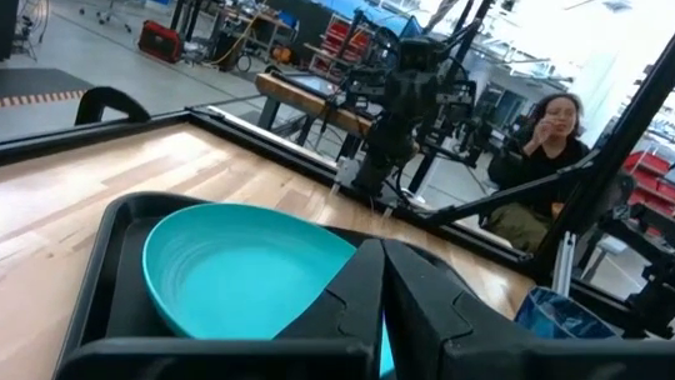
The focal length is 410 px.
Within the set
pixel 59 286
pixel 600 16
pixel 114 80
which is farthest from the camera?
pixel 600 16

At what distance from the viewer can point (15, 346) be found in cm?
25.4

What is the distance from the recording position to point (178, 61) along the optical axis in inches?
196.84

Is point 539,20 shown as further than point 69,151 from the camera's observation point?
Yes

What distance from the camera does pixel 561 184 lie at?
29.16 inches

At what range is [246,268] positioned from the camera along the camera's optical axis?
1.370ft

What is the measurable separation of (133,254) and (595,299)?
0.811 metres

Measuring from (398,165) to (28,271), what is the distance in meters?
0.567

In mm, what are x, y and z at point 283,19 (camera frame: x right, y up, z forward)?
(-667, 2104, 4982)

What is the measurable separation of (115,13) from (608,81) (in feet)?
19.766

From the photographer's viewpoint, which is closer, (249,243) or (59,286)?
(59,286)

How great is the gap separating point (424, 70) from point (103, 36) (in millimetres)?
5180

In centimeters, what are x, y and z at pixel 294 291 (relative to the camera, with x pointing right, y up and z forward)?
(-4.4, -10.4, 41.6)

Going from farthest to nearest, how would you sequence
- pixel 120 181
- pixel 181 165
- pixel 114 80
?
pixel 114 80
pixel 181 165
pixel 120 181

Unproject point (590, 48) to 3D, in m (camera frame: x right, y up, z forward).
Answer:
(2.803, 1.571, 4.349)

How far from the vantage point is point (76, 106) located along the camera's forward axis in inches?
108.05

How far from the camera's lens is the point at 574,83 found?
4432 millimetres

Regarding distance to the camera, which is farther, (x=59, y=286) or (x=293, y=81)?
(x=293, y=81)

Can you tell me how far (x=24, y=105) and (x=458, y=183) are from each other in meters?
3.198

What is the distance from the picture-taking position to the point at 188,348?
43 millimetres

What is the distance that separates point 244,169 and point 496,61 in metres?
4.687

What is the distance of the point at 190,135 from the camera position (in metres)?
0.725

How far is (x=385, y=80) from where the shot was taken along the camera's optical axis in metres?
0.592
